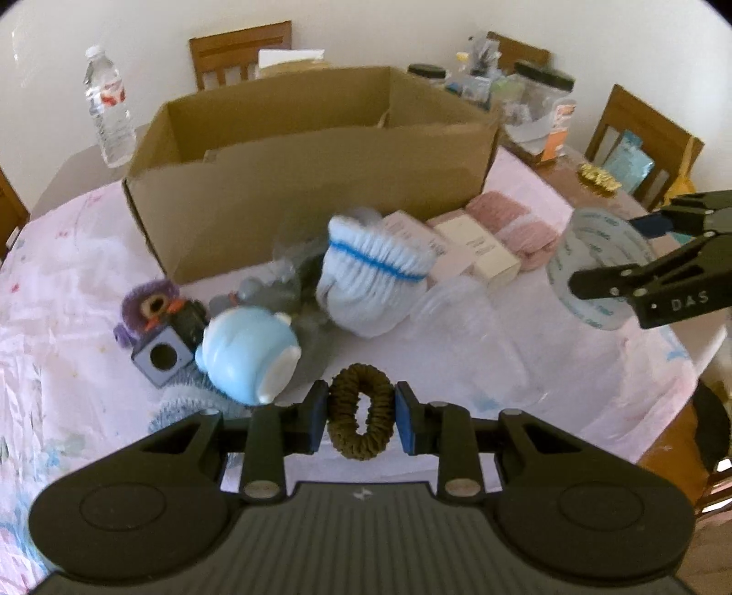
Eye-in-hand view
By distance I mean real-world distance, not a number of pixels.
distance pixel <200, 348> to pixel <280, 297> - 6 cm
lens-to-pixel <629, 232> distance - 19 cm
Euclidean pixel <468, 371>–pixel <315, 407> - 13 cm
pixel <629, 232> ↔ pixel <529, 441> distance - 22 cm
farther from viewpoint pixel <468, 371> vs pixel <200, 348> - Pixel <468, 371>
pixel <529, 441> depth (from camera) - 7 cm
